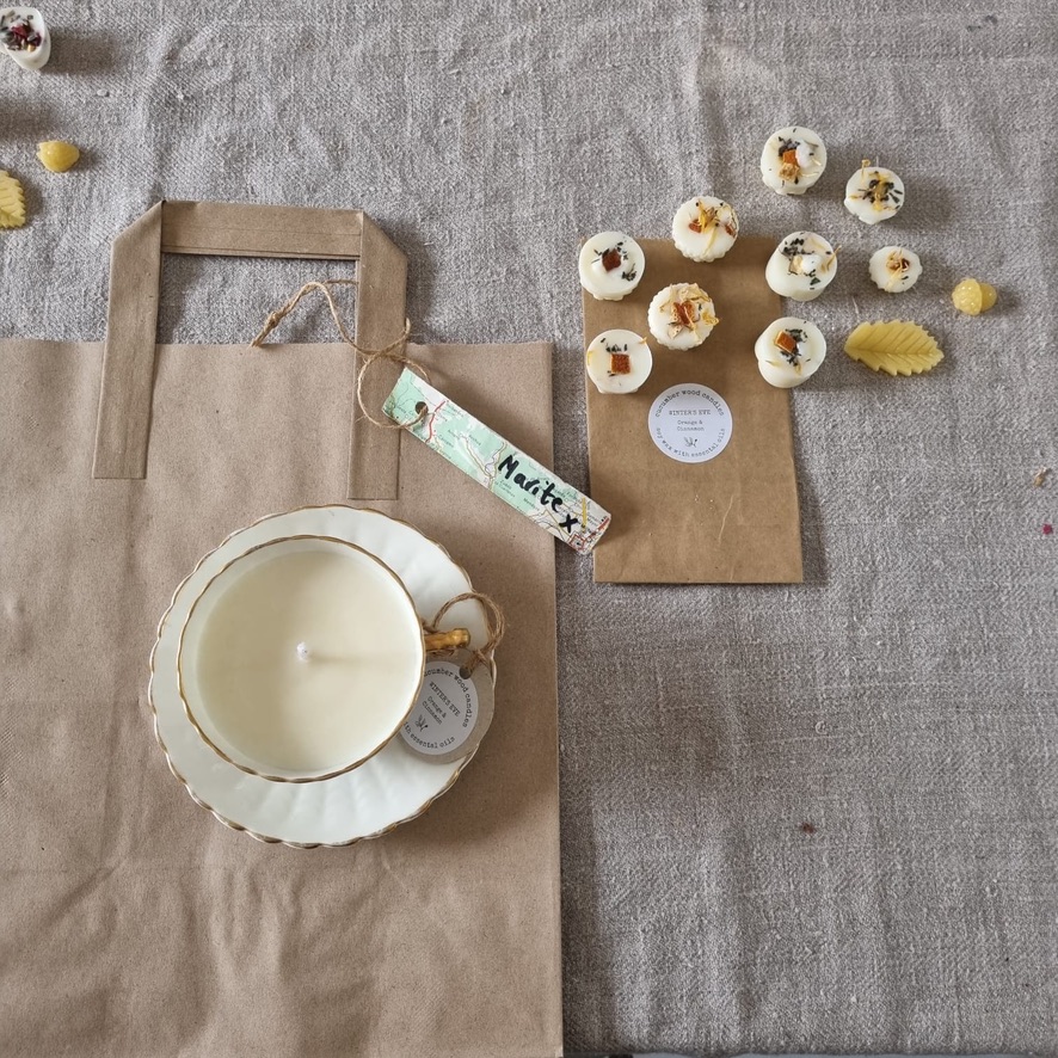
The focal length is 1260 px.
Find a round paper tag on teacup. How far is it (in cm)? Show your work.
Position in the image: (449, 709)
Opposite edges: (428, 760), (471, 654)
Size in pixels = √((471 - 428)² + (760 - 654)²) = 114 px
True size ≈ 4.4 cm
Depth = focal length · true size / size in pixels = 1260 · 4.4 / 114 = 48.6 cm
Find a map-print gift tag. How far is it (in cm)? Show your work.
Position in the image: (497, 463)
Opposite edges: (394, 389), (600, 537)
Size in pixels = √((600 - 394)² + (537 - 389)²) = 254 px
True size ≈ 10.7 cm
Depth = focal length · true size / size in pixels = 1260 · 10.7 / 254 = 53.1 cm
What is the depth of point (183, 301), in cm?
55.9
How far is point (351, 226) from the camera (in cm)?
56.6
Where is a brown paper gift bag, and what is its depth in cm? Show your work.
Position in the image: (712, 492)
Opposite edges: (695, 263), (697, 583)
Size in pixels = √((697 - 695)² + (583 - 263)²) = 320 px
True size ≈ 13.9 cm
Depth = focal length · true size / size in pixels = 1260 · 13.9 / 320 = 54.7 cm
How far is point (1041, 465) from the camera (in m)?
0.563
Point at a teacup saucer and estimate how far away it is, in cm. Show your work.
Position in the image: (344, 793)
Opposite edges: (263, 838), (377, 511)
Size in pixels = √((377 - 263)² + (838 - 511)²) = 346 px
True size ≈ 13.2 cm
Depth = focal length · true size / size in pixels = 1260 · 13.2 / 346 = 48.1 cm
